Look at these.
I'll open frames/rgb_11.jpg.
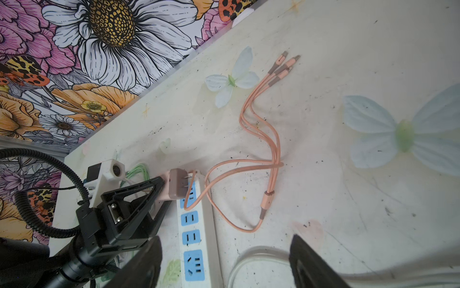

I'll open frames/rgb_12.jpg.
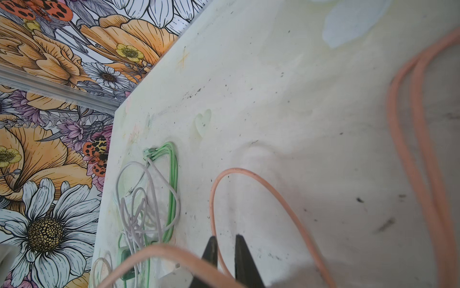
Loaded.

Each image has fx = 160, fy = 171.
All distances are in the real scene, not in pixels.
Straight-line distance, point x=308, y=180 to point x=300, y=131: 3.4 cm.
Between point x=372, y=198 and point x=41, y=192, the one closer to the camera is point x=372, y=198.
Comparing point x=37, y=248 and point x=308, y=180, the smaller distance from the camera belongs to point x=308, y=180.
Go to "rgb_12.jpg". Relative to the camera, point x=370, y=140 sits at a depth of 9.1 cm.
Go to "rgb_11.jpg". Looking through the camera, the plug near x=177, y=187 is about 23.6 cm away.
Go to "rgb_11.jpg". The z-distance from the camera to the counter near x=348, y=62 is 20.6 cm.
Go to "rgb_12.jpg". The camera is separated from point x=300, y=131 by 11.9 cm.
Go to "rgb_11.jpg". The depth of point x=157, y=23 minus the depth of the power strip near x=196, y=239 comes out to 11.1 cm.
